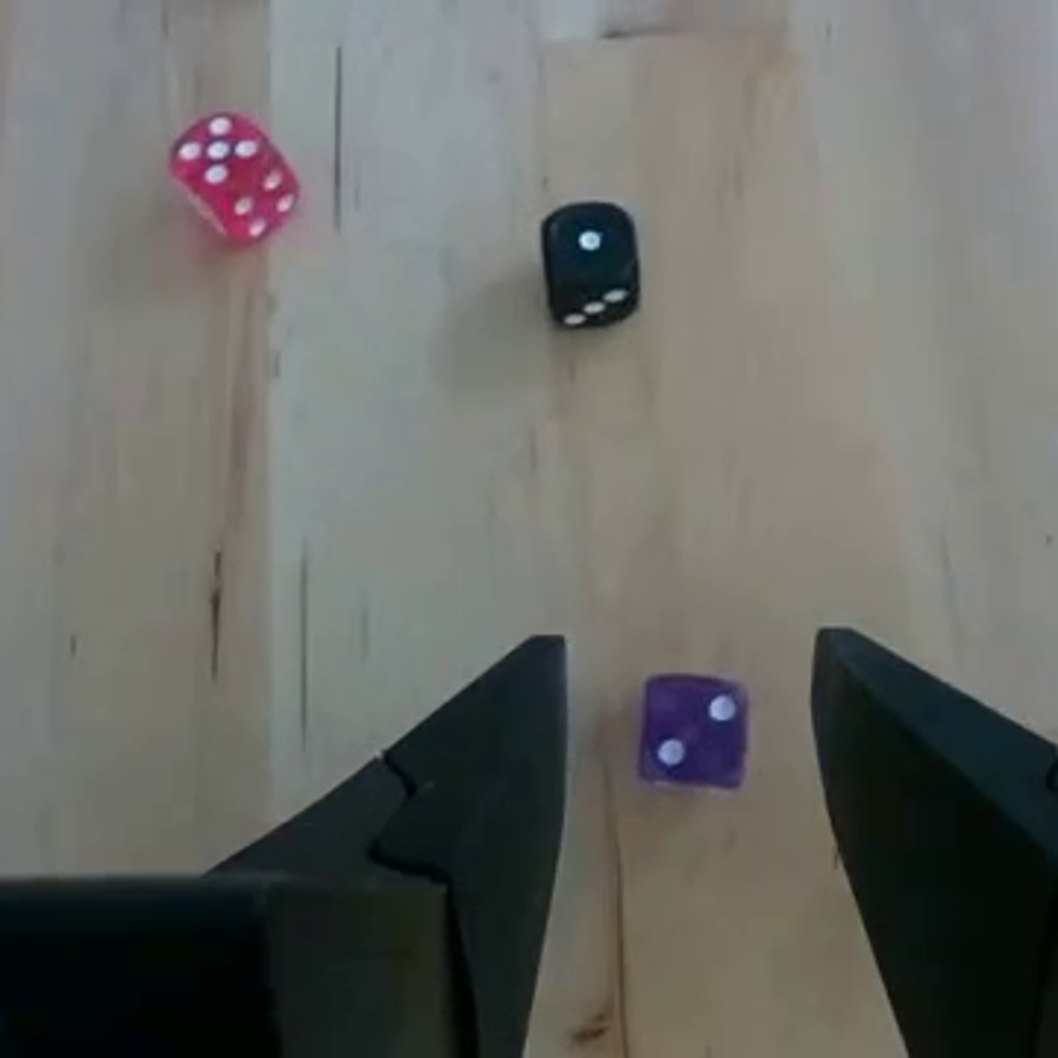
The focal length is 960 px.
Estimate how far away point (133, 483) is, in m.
0.141
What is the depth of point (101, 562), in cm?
13.8
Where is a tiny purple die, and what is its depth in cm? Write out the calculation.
Position in the image: (692, 733)
Edge pixels: (690, 786), (697, 678)
Size in the image = √((697 − 690)² + (786 − 678)²) = 108 px
Actual size ≈ 1.3 cm
Depth = focal length × actual size / size in the image = 960 × 1.3 / 108 = 11.6 cm
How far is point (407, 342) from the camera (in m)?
0.148
